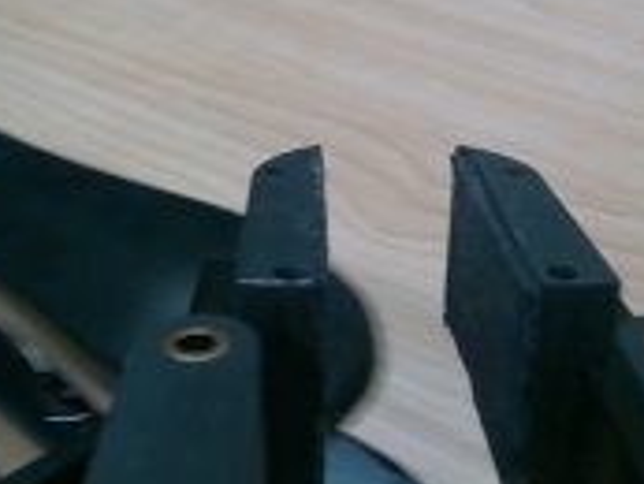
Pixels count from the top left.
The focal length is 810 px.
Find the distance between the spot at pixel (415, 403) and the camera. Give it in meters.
0.210
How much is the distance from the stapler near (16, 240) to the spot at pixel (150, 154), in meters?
0.134
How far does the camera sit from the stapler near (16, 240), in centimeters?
16.8
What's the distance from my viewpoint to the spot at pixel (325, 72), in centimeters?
31.4
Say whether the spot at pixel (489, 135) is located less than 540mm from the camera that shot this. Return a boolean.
true
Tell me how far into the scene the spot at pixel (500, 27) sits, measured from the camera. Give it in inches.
12.3
